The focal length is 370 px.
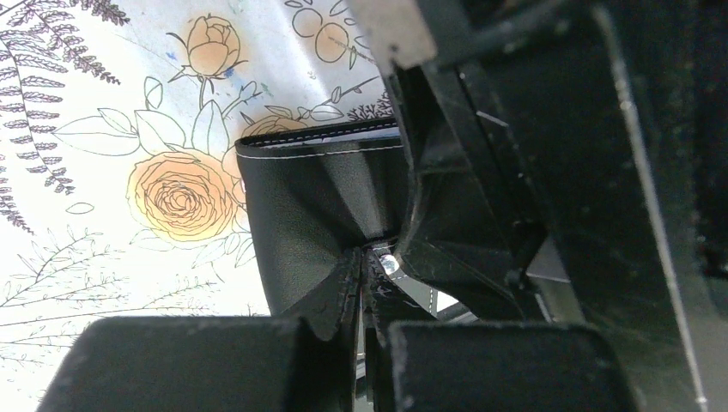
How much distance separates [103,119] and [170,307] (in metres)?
0.083

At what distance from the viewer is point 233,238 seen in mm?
152

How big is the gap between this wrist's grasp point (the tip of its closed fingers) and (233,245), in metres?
0.053

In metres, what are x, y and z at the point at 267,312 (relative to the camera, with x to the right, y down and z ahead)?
(-0.046, 0.048, 0.173)

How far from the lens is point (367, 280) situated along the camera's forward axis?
10.6cm

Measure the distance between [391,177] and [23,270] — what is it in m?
0.146

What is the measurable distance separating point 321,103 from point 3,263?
0.441ft

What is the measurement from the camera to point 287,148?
12.5cm

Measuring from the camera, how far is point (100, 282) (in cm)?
14.9

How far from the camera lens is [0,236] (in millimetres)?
133

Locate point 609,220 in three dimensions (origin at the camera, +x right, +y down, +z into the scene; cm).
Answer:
(2.3, 0.1, 3.4)

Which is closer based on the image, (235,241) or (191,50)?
(191,50)

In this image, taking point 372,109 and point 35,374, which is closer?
point 372,109

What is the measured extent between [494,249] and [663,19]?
7.1 centimetres

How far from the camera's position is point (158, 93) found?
0.123m

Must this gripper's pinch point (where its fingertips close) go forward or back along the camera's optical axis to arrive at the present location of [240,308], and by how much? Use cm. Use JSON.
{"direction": "forward", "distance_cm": 1.9}

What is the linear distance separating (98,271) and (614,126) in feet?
0.579

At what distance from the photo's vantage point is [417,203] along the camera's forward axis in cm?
10.0

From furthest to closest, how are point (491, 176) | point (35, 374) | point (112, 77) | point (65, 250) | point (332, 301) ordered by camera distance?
point (35, 374) > point (65, 250) > point (112, 77) > point (332, 301) > point (491, 176)

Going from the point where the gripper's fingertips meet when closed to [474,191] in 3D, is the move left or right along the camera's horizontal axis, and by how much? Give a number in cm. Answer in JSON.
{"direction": "right", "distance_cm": 2.8}

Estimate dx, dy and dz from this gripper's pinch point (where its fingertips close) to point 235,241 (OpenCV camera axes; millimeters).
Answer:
(-52, -6, 4)

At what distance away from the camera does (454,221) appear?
3.95 inches

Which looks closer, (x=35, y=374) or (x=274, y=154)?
(x=274, y=154)

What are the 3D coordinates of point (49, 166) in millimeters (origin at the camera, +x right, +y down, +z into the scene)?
(-109, -15, 126)

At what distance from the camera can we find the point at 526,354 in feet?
0.104

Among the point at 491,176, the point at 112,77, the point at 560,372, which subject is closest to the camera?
the point at 560,372
